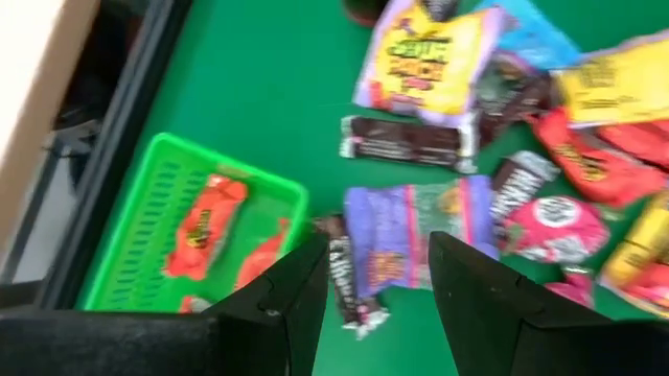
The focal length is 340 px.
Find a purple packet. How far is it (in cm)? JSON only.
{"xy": [398, 213], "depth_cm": 22.2}
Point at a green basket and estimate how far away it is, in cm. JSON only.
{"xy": [129, 286], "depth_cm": 23.0}
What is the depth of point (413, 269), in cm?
21.1
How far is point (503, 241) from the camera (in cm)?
19.8
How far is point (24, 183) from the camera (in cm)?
31.0
